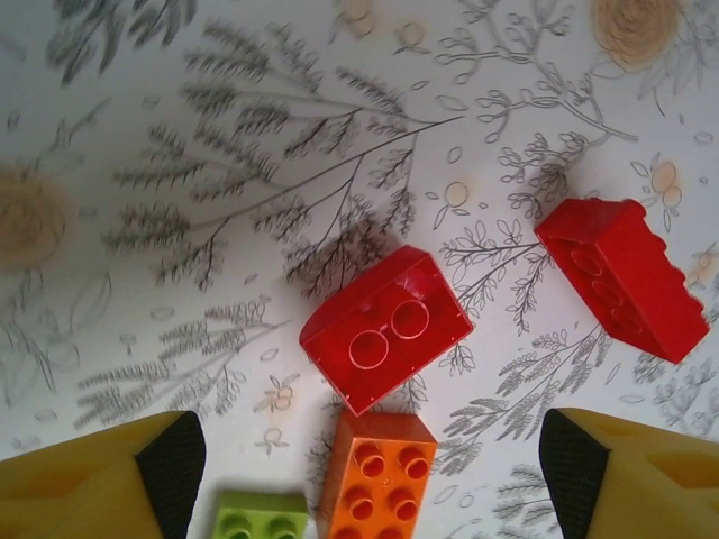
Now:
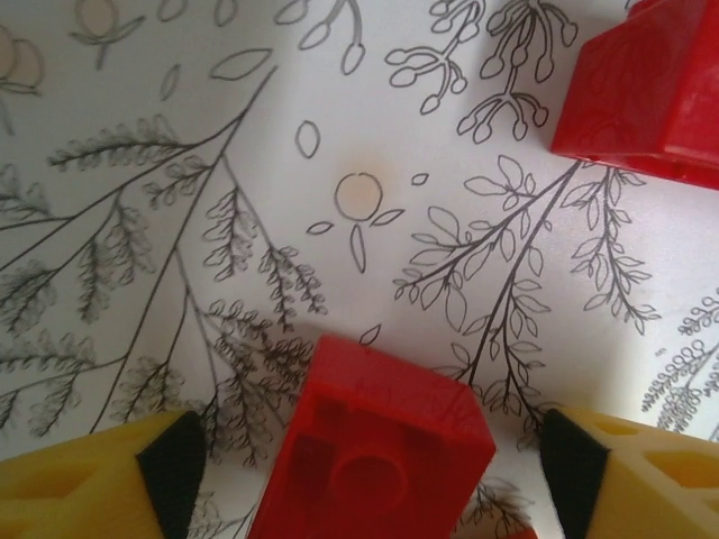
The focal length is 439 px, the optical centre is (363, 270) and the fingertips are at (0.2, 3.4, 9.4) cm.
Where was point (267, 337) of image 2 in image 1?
[370, 230]
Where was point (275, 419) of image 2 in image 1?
[340, 276]
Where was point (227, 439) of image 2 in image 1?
[305, 271]
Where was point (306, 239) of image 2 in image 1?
[422, 196]
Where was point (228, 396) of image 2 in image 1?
[326, 247]
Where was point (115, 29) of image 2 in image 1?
[415, 45]
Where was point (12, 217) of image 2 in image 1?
[296, 75]
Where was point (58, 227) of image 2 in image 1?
[314, 99]
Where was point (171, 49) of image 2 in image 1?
[429, 74]
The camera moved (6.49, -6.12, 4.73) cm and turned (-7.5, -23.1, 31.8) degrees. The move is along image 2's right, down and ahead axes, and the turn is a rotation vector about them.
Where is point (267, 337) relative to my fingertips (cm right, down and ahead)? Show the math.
Match in image 1: (370, 230)
Lens distortion: small
Corrected for the turn = (370, 230) rotated by (7.5, 23.1, -31.8) degrees = (508, 119)
Parallax in x = 508 - 267 = 241 px
Pixels from centre = 508 - 363 = 145 px
Depth = (focal length * move right - pixels from centre * move ahead) / parallax = (439 * 6.49 - 145 * 4.73) / 241 = (2849.11 - 685.85) / 241 = 2163.26 / 241 = 9.0 cm
Right of the camera = (x - centre x) * depth / focal length = (267 - 363) * 9.0 / 439 = -2.0 cm
Down from the camera = (y - centre y) * depth / focal length = (337 - 270) * 9.0 / 439 = 1.4 cm
From the fingertips = (right, down, depth) - fingertips = (-2.0, 1.4, 9.0) - (0.2, 3.4, 9.4) = (-2.2, -2.0, -0.4) cm
Between the fingers? no
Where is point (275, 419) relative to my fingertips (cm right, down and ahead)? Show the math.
Match in image 1: (340, 276)
Lens distortion: small
Corrected for the turn = (340, 276) rotated by (7.5, 23.1, -31.8) degrees = (505, 180)
Parallax in y = 180 - 419 = -239 px
Pixels from centre = 180 - 270 = -90 px
Depth = (focal length * move down - pixels from centre * move ahead) / parallax = (439 * (-6.12) - (-90) * 4.73) / (-239) = (-2686.68 - (-425.7)) / (-239) = -2260.98 / (-239) = 9.5 cm
Right of the camera = (x - centre x) * depth / focal length = (275 - 363) * 9.5 / 439 = -1.9 cm
Down from the camera = (y - centre y) * depth / focal length = (419 - 270) * 9.5 / 439 = 3.2 cm
From the fingertips = (right, down, depth) - fingertips = (-1.9, 3.2, 9.5) - (0.2, 3.4, 9.4) = (-2.1, -0.2, 0.1) cm
Between the fingers? maybe
